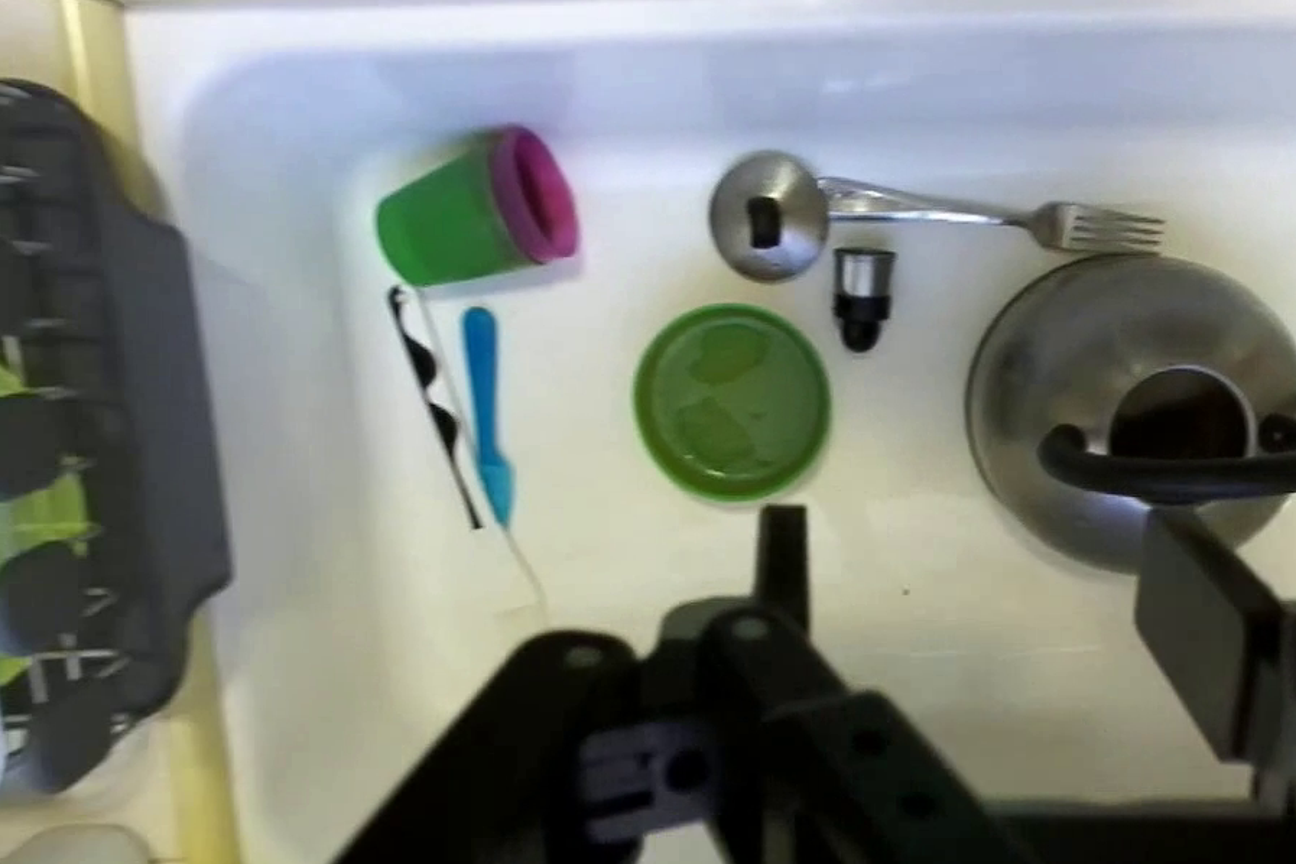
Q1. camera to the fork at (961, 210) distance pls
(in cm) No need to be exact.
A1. Approximately 64 centimetres

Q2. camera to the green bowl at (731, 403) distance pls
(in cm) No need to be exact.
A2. Approximately 64 centimetres

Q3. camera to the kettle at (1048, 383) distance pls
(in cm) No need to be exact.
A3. Approximately 58 centimetres

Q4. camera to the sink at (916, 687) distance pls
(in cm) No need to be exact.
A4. Approximately 70 centimetres

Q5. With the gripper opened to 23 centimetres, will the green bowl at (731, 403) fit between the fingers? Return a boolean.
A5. True

